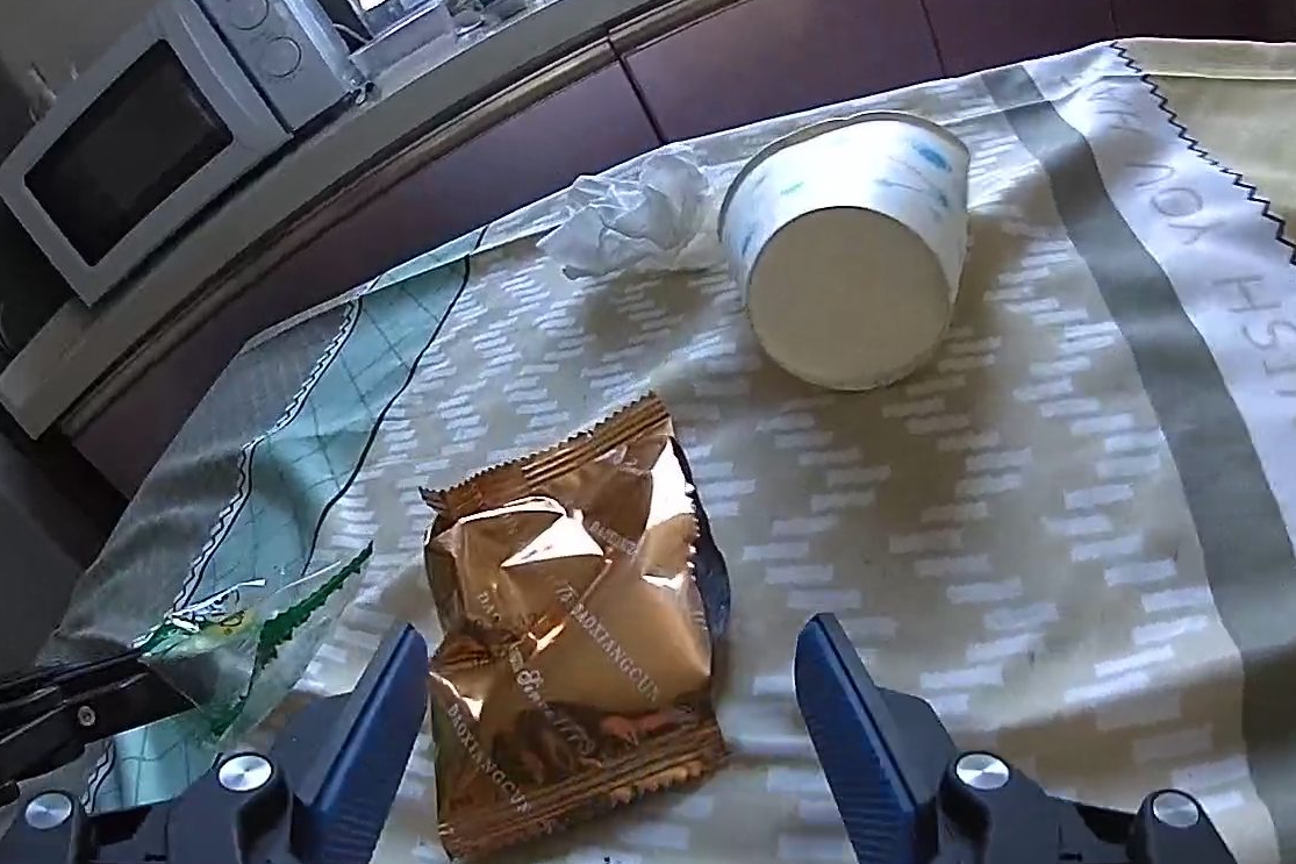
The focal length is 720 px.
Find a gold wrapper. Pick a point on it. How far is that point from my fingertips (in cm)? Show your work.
Where the fingertips would meet: pixel (611, 655), depth ≈ 12.9 cm
Gold wrapper: pixel (572, 662), depth ≈ 14.2 cm
Ahead = object depth - fingertip depth = 14.2 - 12.9 = 1.3 cm
Right of the fingertips ≈ -0.8 cm
Down from the fingertips ≈ 0.5 cm
Straight-line distance = √(ahead² + right² + down²) = √(1.3² + (-0.8)² + 0.5²) = 1.6 cm
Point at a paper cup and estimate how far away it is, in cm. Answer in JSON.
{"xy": [843, 231], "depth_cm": 15.1}
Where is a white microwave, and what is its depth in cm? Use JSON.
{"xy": [236, 64], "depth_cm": 63.7}
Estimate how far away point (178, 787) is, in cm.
19.4
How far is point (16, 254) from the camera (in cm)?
68.8
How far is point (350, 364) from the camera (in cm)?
35.7
